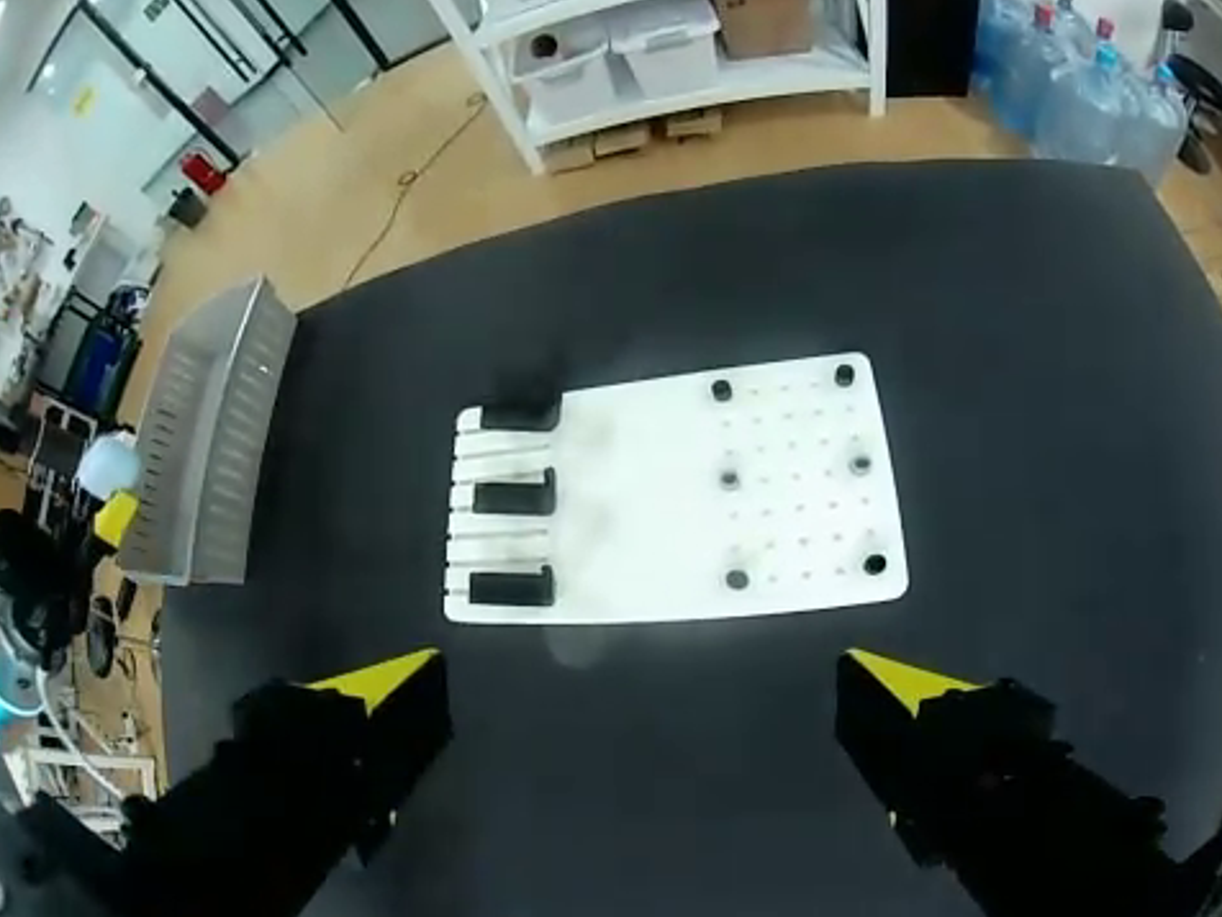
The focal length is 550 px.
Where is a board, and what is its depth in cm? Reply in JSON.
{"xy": [748, 502], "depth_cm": 32.3}
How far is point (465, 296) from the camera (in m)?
0.443
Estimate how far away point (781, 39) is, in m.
1.265
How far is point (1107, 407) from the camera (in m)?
0.284
